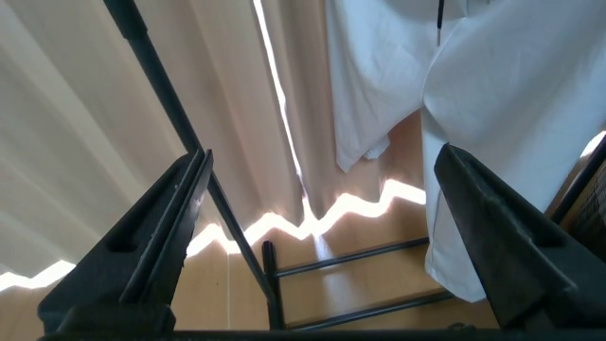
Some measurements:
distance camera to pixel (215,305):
85.2 centimetres
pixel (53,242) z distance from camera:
81.6 centimetres
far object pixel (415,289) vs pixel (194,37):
Pixel (415,289)
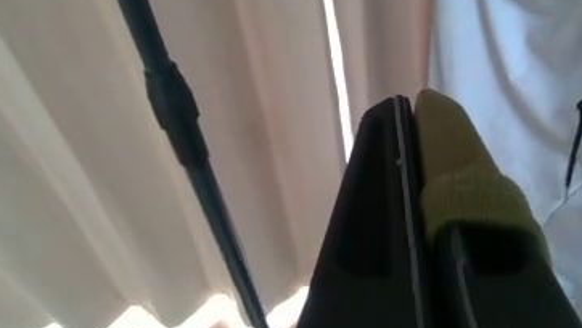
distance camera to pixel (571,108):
42.0 centimetres
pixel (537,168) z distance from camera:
48.9 centimetres
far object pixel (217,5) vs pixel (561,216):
Pixel (217,5)
